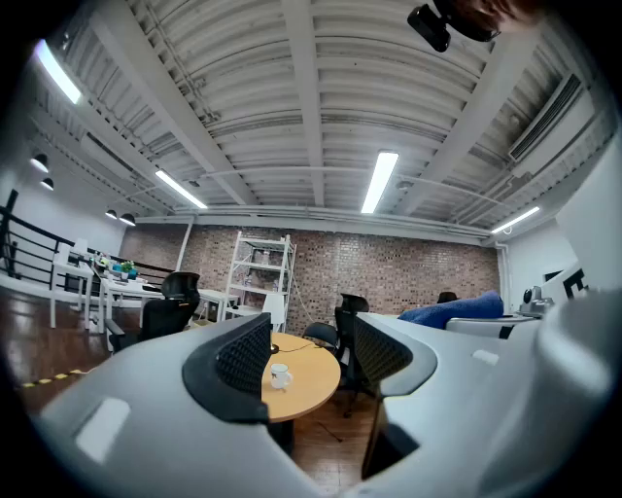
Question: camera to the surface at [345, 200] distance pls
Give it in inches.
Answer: 112.7 inches

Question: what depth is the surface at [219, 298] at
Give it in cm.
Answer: 228.2 centimetres

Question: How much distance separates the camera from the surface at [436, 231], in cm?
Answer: 268.9 centimetres

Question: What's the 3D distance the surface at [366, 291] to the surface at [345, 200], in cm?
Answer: 183.8 centimetres

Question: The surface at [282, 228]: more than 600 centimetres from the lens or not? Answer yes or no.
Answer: no

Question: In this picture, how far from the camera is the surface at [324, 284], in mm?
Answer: 2782 millimetres

